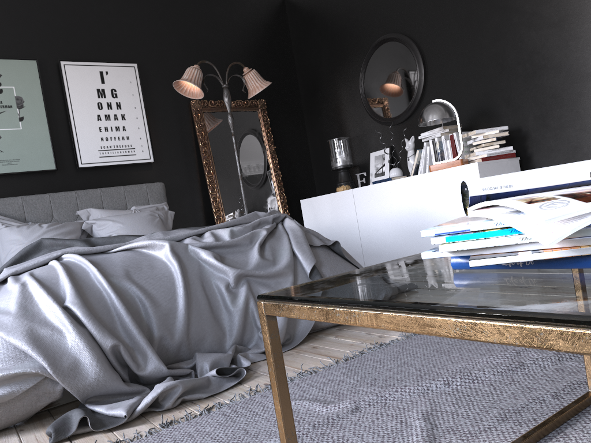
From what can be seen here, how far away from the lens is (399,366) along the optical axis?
7.03 feet

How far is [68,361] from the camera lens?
7.12ft

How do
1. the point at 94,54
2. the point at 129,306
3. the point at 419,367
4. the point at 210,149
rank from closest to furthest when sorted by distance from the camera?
1. the point at 419,367
2. the point at 129,306
3. the point at 94,54
4. the point at 210,149

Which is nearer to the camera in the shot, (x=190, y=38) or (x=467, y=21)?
(x=467, y=21)

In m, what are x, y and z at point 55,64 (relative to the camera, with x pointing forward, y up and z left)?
(5.02, 1.64, 2.35)

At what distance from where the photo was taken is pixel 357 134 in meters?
5.90

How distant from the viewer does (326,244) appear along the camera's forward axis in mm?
3264

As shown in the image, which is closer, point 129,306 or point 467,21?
point 129,306

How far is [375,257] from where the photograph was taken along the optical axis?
197 inches

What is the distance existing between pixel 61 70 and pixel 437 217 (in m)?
3.83

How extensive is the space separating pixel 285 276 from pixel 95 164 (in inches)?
121

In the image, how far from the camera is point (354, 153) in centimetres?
598

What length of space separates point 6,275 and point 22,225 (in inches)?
76.5

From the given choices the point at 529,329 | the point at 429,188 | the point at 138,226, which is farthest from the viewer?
the point at 138,226

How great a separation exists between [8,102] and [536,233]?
520 centimetres

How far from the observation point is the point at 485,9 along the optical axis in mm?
4364

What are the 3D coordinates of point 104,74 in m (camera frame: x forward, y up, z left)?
(5.23, 1.61, 1.95)

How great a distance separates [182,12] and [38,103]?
6.43 feet

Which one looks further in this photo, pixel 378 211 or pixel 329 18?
pixel 329 18

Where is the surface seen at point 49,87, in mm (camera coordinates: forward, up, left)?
(4976, 1404, 2388)

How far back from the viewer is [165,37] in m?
5.68

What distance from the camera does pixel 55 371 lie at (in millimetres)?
2116

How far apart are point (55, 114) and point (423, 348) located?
429 cm
